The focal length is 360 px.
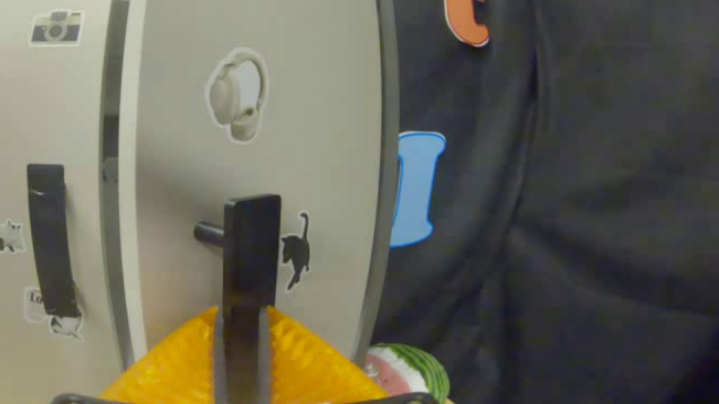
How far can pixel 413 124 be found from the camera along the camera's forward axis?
2.491ft

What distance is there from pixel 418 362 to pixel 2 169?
0.745 m

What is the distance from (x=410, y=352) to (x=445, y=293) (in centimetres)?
28.8

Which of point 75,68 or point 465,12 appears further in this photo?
point 465,12

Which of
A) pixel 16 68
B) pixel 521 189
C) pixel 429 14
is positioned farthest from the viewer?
pixel 521 189

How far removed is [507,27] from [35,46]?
105.0 centimetres

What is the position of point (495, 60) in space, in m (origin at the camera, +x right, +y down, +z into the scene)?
(0.394, -0.401, 0.843)

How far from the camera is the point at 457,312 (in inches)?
39.94

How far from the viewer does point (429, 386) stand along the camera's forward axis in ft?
1.955

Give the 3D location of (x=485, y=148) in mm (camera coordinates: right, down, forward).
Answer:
(331, -142, 870)

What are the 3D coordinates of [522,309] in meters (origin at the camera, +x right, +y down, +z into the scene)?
(0.526, 0.371, 0.972)

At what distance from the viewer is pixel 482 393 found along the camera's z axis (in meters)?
1.049

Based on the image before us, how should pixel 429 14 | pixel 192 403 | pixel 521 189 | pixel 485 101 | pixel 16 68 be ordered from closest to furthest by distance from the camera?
pixel 192 403
pixel 16 68
pixel 429 14
pixel 485 101
pixel 521 189

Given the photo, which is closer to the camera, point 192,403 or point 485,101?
point 192,403

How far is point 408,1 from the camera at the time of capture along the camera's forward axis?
694 millimetres

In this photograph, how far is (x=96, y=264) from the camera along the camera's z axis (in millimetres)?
229

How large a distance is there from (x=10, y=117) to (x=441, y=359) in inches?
48.78

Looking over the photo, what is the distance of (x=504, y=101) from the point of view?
871mm

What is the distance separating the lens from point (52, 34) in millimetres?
165

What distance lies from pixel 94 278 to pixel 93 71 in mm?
198

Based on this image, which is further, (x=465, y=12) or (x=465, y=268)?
(x=465, y=268)

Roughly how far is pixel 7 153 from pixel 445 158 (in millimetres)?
811

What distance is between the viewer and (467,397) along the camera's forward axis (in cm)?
108.5
